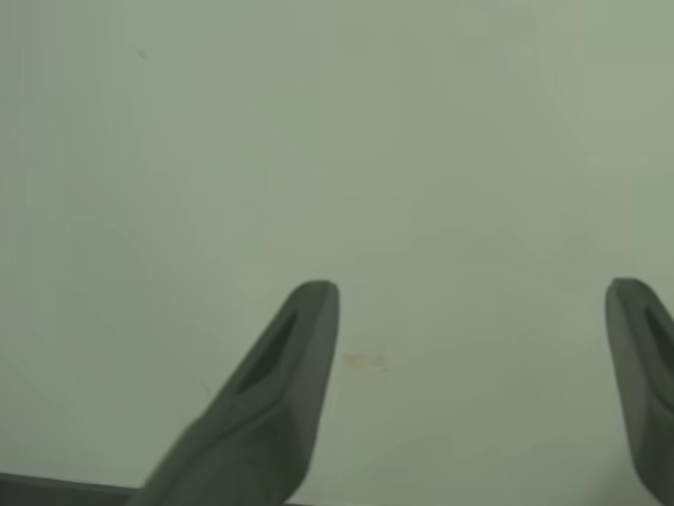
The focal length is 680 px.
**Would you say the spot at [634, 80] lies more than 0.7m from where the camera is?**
No.

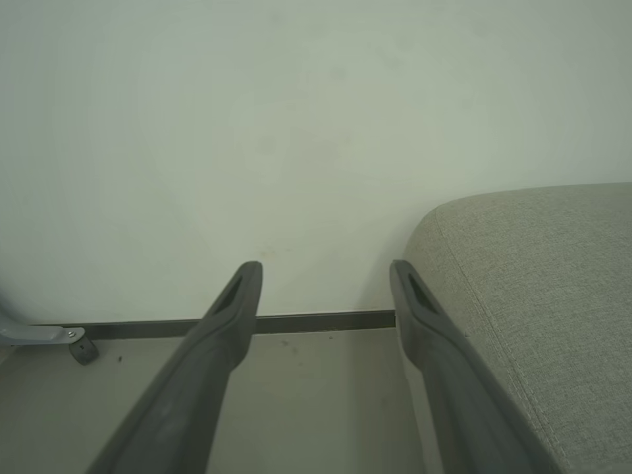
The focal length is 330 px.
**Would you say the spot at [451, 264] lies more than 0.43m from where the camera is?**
No.

